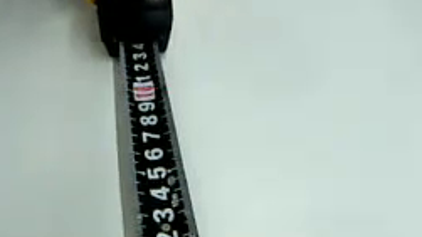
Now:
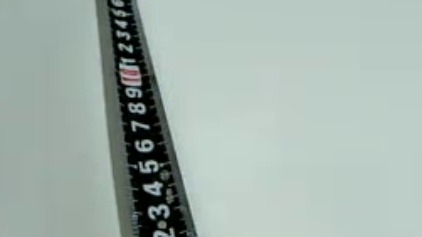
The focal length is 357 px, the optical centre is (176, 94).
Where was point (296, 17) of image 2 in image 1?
[373, 179]
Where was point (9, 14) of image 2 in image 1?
[1, 152]
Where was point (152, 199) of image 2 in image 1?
moved
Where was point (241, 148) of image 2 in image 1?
out of view
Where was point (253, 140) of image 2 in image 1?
out of view
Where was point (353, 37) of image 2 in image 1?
out of view
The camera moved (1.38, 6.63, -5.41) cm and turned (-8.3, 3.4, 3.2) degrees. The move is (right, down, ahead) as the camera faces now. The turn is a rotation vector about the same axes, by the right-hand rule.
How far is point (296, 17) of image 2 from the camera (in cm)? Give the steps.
In image 1: (373, 179)
Lens distortion: too large to triangulate
Depth by eye ~ 22.5 cm
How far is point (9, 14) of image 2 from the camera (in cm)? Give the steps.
In image 1: (1, 152)
Lens distortion: too large to triangulate
Depth by eye ~ 22.0 cm
